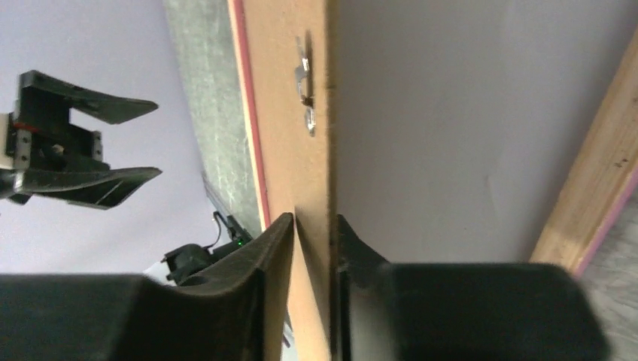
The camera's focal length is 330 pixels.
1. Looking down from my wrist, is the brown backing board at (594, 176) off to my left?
no
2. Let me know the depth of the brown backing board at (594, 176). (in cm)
12.6
